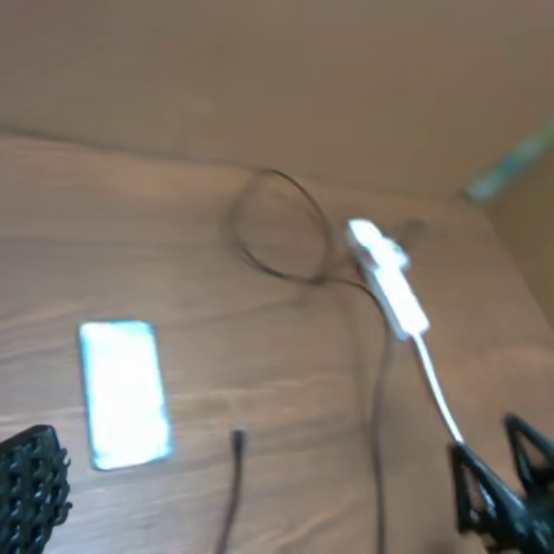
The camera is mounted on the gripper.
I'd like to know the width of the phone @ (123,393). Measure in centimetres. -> 8cm
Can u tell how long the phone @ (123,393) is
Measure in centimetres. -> 16cm
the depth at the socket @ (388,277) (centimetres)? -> 82cm
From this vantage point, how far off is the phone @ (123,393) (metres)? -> 0.53m
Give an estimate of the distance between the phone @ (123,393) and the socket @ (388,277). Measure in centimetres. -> 45cm
